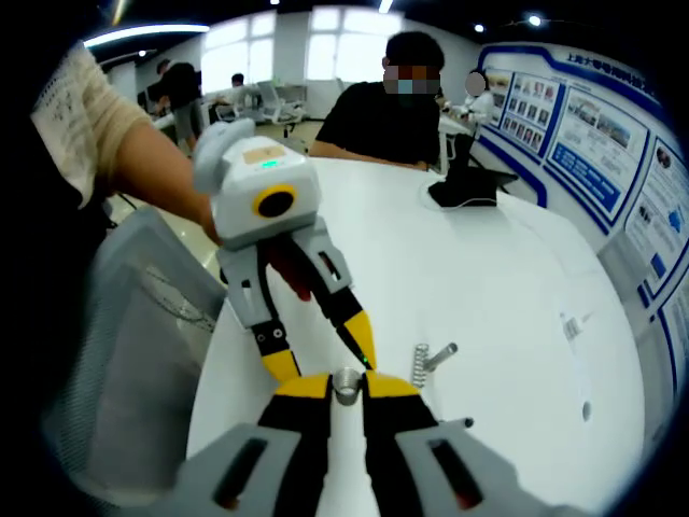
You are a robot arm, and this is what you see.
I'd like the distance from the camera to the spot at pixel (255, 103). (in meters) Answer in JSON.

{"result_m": 3.11}

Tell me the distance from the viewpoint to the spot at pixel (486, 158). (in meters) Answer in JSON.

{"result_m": 2.94}

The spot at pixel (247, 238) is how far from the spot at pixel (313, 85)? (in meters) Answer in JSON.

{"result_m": 4.73}

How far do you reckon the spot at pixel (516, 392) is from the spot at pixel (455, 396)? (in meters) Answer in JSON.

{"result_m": 0.10}

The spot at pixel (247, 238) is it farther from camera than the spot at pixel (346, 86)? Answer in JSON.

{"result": false}

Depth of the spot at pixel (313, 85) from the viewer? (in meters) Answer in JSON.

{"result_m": 3.30}

